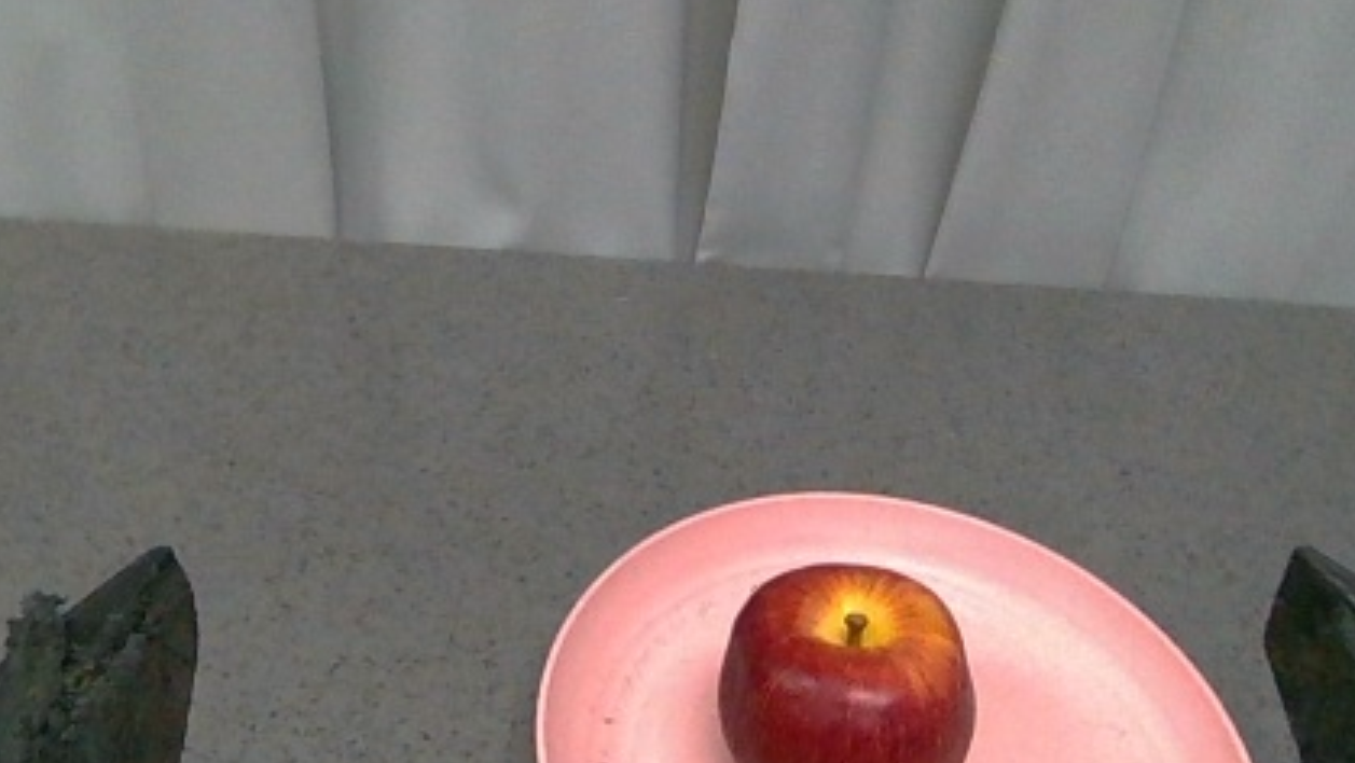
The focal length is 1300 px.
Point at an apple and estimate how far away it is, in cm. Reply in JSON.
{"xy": [842, 690], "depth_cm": 36.1}
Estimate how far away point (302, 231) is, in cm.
72.1
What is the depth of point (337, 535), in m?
0.514
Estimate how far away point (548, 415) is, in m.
0.593
